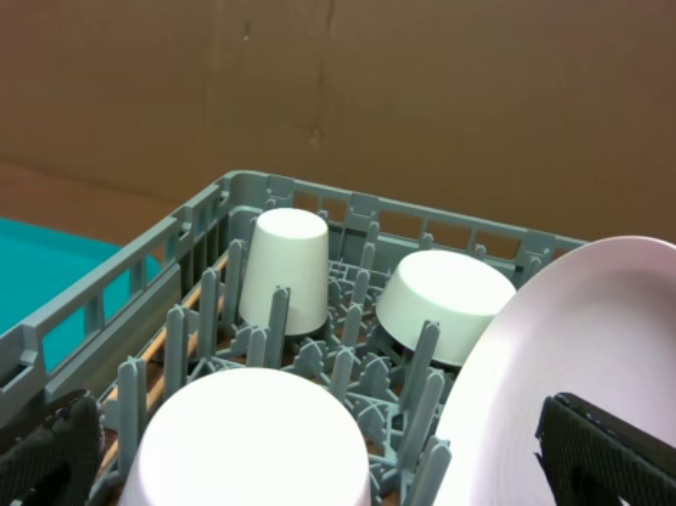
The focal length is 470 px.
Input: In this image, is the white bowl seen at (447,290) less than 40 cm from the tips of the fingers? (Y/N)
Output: Y.
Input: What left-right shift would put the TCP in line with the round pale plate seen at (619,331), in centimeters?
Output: 14.0 to the right
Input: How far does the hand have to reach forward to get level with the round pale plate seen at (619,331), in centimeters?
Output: 11.0
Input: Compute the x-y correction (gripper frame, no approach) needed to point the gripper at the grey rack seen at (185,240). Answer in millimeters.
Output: 118 to the left, 91 down
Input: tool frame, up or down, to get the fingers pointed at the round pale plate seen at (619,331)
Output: down
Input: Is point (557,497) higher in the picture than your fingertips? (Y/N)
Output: N.
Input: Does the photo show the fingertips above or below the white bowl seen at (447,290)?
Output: Below.
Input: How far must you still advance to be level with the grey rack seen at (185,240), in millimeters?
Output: 296
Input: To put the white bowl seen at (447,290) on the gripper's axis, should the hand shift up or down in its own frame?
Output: down
